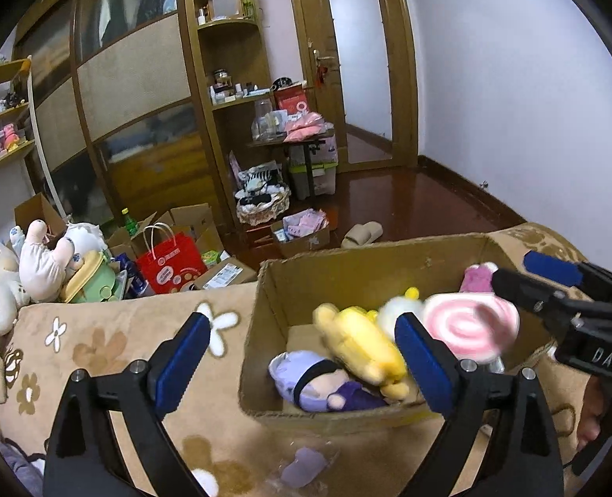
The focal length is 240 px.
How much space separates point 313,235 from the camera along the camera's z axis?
3.505ft

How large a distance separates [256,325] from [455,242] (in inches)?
8.16

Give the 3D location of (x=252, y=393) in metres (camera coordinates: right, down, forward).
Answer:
(-0.036, 0.097, 0.138)

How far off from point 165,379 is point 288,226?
1.056m

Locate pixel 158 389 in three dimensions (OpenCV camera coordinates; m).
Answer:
(-0.047, 0.046, 0.058)

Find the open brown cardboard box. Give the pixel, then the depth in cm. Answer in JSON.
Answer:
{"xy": [346, 270], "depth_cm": 23.5}

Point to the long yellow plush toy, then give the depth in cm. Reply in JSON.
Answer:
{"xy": [361, 345], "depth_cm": 18.8}

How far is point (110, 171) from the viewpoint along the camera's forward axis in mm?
1010

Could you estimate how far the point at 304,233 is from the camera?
1066 millimetres

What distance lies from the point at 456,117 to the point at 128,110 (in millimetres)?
2023

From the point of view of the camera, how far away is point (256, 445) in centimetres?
17.6

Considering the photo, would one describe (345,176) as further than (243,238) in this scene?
Yes

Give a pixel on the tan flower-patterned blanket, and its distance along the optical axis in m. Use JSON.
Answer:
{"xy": [110, 345], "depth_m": 0.277}

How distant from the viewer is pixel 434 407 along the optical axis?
63 mm

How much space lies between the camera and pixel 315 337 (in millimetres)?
273

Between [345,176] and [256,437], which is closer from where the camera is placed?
[256,437]

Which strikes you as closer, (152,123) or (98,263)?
(98,263)

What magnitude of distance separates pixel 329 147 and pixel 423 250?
4.163 ft

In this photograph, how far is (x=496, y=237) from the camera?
352mm

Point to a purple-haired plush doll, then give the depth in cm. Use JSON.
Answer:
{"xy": [322, 384], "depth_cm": 17.2}

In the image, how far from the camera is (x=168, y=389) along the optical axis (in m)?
0.062
